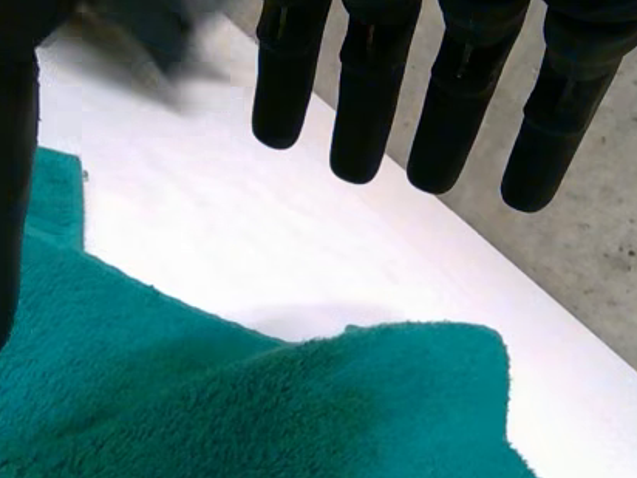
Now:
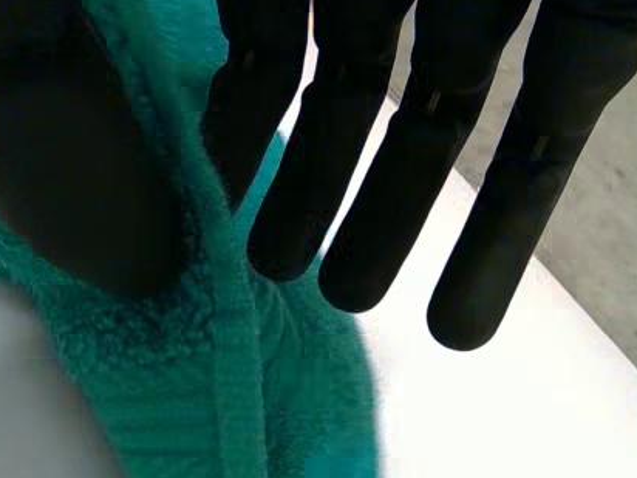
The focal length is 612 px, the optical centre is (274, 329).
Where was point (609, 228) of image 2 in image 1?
out of view
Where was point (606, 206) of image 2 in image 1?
out of view
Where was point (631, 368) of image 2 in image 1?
out of view
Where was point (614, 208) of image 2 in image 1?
out of view
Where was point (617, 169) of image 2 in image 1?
out of view
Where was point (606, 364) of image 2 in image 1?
out of view
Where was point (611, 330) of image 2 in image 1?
out of view
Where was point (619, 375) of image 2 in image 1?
out of view
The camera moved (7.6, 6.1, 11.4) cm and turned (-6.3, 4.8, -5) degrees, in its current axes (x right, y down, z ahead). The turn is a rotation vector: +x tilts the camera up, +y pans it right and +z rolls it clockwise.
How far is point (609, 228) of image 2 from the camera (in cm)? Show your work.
Same point in image 1: out of view, so can't triangulate
Estimated depth: about 46.8 cm
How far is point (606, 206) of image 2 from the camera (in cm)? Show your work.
Same point in image 1: out of view, so can't triangulate
Estimated depth: about 46.6 cm
